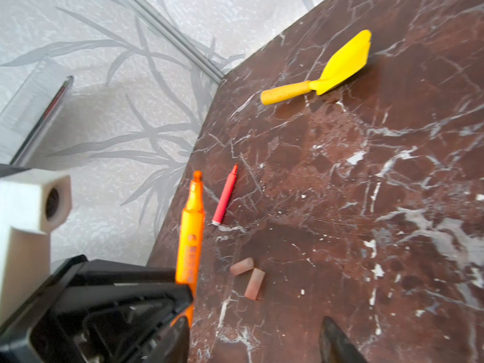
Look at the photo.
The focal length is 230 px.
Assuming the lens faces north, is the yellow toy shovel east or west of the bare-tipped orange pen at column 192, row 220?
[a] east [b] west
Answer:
a
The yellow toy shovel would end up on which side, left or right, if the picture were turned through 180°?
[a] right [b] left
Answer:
b
